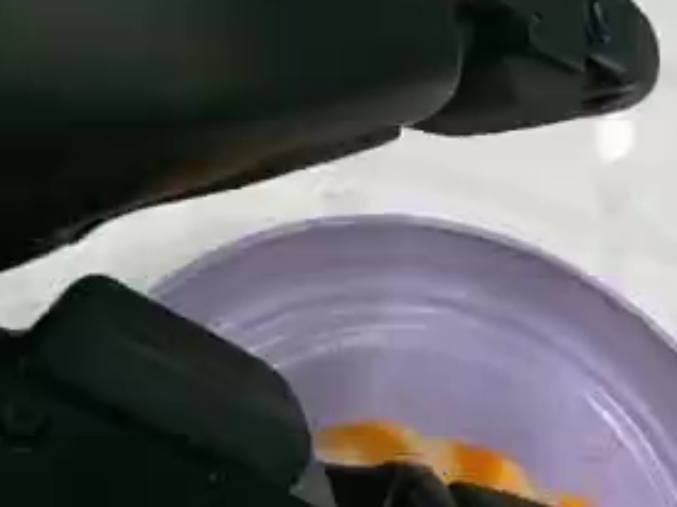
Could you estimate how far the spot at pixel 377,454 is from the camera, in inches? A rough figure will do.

9 inches.

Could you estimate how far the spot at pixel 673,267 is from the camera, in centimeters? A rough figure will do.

33 centimeters.

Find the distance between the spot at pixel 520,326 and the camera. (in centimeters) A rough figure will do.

28 centimeters.

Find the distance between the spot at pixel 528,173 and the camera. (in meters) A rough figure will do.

0.34 meters.

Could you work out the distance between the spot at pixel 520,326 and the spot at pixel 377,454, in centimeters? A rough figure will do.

8 centimeters.

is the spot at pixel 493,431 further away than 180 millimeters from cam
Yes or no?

Yes.

